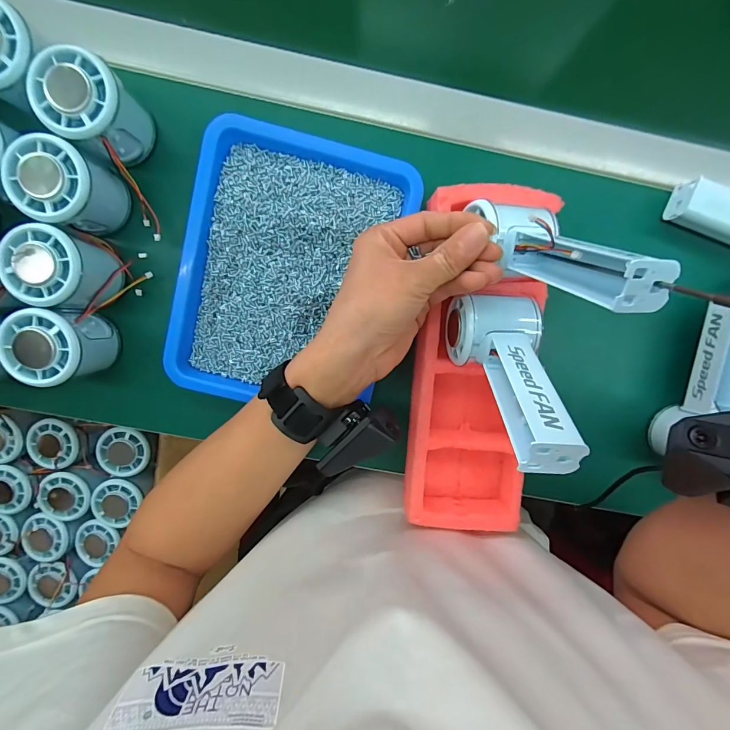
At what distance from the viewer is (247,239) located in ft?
1.00

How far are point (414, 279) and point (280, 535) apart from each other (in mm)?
211

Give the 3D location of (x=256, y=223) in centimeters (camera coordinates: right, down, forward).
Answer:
(-8.8, -11.5, 30.1)

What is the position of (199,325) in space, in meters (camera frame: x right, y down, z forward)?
(-0.142, -0.034, 0.317)

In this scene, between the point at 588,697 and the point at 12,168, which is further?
the point at 12,168

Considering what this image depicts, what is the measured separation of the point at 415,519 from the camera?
1.022ft

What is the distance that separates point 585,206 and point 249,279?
31.5 cm

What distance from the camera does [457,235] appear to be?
0.24 metres

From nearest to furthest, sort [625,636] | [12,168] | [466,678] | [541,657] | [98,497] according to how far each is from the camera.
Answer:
1. [466,678]
2. [541,657]
3. [625,636]
4. [12,168]
5. [98,497]

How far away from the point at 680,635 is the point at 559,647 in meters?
0.10

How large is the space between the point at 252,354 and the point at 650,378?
36.8 centimetres

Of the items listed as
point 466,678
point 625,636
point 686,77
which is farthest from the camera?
point 686,77

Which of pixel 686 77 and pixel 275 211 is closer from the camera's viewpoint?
pixel 275 211

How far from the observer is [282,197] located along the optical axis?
0.982 feet

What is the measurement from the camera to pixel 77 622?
0.715 ft

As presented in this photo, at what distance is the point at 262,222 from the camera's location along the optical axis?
0.30 m

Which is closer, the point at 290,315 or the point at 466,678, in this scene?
the point at 466,678

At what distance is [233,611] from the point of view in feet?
0.70

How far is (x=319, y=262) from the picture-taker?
12.31 inches

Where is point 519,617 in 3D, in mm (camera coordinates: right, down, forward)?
(92, 150, 220)

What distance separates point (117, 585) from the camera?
25.3 centimetres

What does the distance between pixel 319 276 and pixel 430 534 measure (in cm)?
23.2

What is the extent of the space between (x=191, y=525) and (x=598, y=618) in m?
0.28
